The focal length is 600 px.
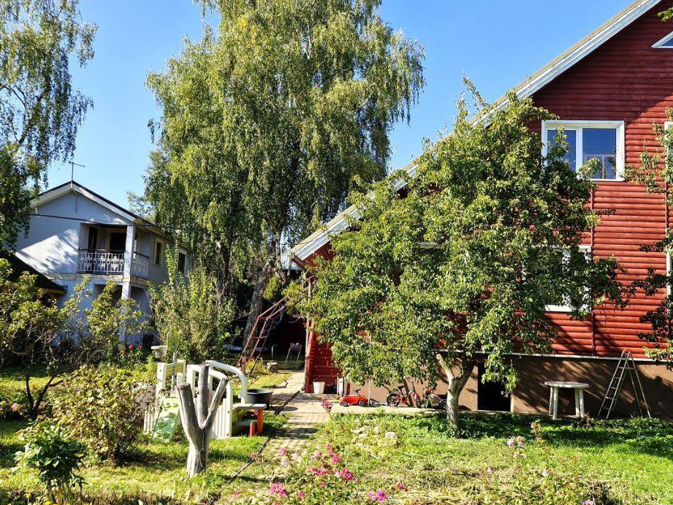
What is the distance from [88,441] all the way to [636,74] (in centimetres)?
1362

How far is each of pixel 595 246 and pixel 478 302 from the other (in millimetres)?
5003

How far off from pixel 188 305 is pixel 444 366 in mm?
7713

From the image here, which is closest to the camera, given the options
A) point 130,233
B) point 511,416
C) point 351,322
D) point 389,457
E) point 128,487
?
point 128,487

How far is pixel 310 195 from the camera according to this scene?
22829 mm

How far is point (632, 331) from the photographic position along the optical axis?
43.6 feet

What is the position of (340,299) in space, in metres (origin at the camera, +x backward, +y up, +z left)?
(-10.71, -0.84, -0.07)

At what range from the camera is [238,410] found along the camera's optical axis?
425 inches

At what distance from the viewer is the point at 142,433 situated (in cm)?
918

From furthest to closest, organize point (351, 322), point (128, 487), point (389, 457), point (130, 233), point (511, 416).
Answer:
point (130, 233)
point (511, 416)
point (351, 322)
point (389, 457)
point (128, 487)

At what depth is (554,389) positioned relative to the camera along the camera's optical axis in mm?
12922

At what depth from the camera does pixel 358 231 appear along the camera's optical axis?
38.8 ft

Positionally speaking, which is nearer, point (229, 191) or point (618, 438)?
point (618, 438)

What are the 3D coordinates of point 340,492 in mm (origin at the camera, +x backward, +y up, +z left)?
(-4938, -1987, -37)

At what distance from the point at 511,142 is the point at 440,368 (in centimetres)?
560

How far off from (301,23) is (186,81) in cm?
523

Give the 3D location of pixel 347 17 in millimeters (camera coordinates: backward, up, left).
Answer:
(-24155, 9417, -447)

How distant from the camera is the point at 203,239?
24075 mm

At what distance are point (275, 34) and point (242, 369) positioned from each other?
540 inches

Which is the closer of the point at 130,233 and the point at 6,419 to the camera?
the point at 6,419

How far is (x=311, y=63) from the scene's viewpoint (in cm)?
2383

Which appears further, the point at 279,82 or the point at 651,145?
the point at 279,82

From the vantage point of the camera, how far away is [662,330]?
36.4 ft
